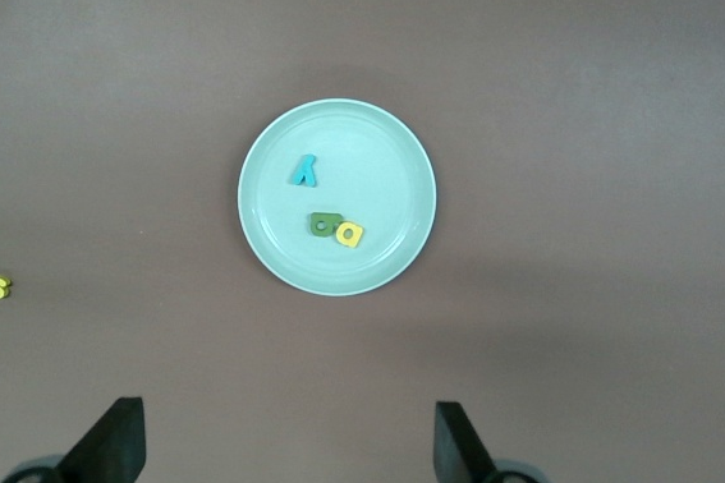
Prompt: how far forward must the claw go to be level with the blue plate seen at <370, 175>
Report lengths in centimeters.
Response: 35.6 cm.

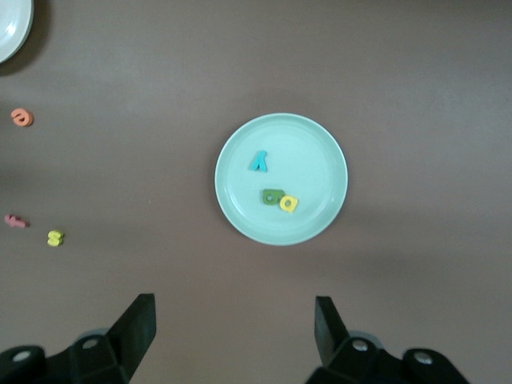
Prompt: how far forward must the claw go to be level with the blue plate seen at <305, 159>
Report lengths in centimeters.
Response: 32.0 cm.

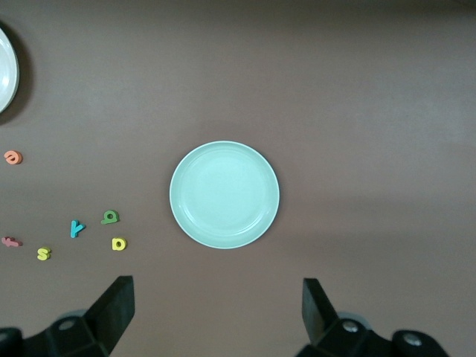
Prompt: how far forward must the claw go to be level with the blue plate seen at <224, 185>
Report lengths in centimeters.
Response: 37.6 cm.

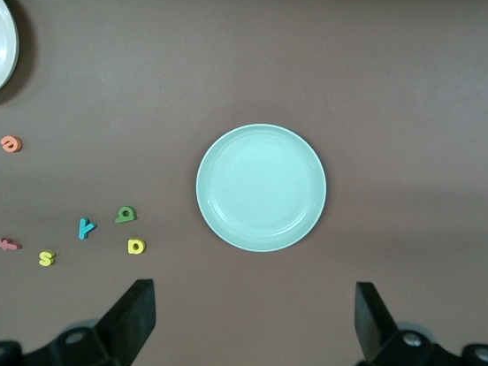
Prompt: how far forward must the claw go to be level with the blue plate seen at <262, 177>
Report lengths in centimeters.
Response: 37.7 cm.

